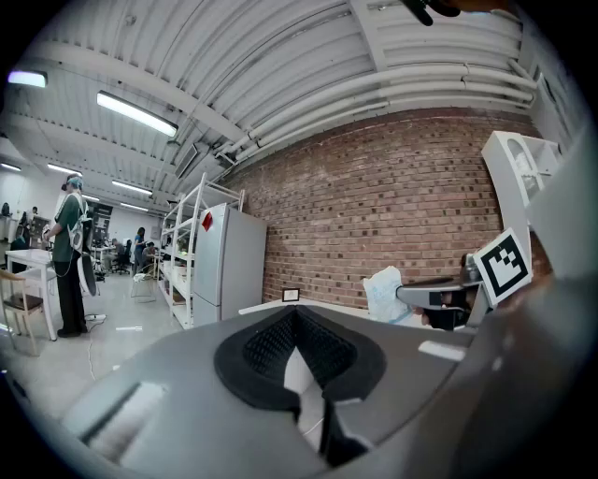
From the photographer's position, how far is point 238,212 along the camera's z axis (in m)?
1.199

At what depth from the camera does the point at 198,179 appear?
2499 mm

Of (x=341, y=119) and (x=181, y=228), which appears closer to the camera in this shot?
(x=341, y=119)

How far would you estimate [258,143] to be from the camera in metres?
1.599

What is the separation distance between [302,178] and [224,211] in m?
0.879

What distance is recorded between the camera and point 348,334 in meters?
0.064

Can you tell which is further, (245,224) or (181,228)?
(181,228)

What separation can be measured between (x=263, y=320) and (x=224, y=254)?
3.728 feet

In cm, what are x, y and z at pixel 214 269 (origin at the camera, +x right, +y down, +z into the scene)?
(-65.6, 25.0, 102.0)

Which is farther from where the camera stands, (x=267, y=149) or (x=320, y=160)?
(x=267, y=149)

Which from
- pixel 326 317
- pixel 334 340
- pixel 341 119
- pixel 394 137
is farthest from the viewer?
pixel 341 119

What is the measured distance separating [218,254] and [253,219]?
0.507 metres

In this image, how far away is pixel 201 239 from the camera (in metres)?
1.219

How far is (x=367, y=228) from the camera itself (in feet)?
3.445

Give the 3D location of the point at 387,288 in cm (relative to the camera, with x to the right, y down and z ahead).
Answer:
(13.9, 7.7, 18.9)

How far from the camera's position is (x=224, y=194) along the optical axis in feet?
5.477

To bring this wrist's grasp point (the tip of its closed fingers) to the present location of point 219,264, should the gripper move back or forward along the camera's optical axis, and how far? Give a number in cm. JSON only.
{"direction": "forward", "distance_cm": 90.3}

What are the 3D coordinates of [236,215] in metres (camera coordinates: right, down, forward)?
(-0.529, -0.203, 1.183)

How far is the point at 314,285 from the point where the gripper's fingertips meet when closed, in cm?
117.0

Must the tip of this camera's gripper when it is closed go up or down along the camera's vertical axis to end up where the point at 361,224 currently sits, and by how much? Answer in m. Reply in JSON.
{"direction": "up", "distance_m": 0.171}

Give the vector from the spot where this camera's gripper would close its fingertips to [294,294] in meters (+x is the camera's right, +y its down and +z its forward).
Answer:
(-0.025, 0.419, 1.040)

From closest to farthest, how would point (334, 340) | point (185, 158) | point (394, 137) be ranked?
point (334, 340), point (394, 137), point (185, 158)

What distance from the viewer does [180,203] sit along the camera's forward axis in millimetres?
1876

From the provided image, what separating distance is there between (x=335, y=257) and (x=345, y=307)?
0.410m

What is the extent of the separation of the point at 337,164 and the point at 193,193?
178.5cm

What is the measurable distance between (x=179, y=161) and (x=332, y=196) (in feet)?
10.643

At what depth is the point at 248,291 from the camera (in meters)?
1.267
